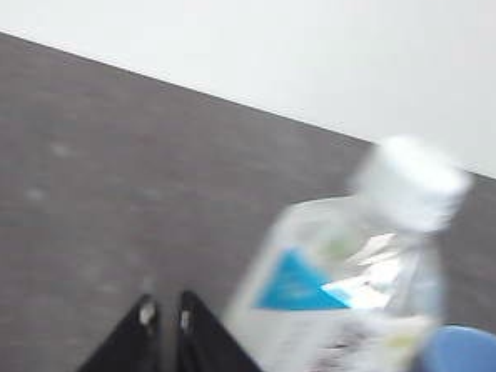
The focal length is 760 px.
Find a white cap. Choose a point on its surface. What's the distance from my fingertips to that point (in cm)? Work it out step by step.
Where the fingertips would meet: pixel (175, 316), depth ≈ 12.3 cm
White cap: pixel (408, 179), depth ≈ 24.3 cm
Forward = object depth - fingertip depth = 24.3 - 12.3 = 12.0 cm
Right of the fingertips ≈ 7.5 cm
Down from the fingertips ≈ -1.5 cm
Total distance = √(forward² + right² + down²) = √(12.0² + 7.5² + (-1.5)²) = 14.2 cm
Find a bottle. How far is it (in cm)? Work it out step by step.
Position in the image: (336, 304)
Edges: (278, 217), (433, 329)
Apparent size = √((433 - 278)² + (329 - 217)²) = 191 px
Actual size ≈ 6.3 cm
Depth = focal length × actual size / apparent size = 760 × 6.3 / 191 = 25.1 cm
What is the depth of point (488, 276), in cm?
69.5
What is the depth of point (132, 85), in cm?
76.8
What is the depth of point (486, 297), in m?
0.659
